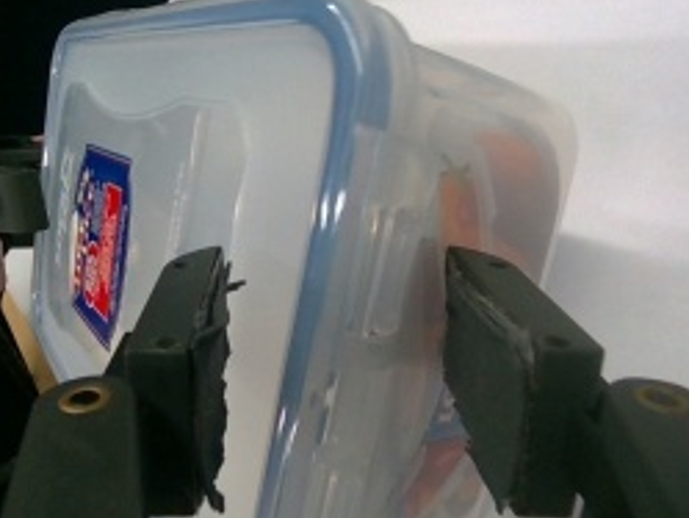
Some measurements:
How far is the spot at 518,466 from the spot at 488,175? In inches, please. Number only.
2.2
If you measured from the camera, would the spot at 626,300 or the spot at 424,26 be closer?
spot at 626,300
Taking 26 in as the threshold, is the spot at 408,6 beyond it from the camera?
No.
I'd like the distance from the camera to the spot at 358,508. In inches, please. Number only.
3.9
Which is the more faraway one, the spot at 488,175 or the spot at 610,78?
spot at 610,78
